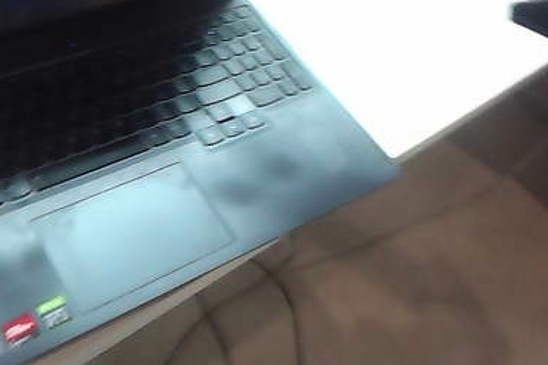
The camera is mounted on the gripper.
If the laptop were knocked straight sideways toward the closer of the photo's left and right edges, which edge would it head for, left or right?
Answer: left
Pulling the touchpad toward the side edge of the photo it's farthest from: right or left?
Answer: right
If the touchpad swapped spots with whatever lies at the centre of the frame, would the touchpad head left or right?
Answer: right
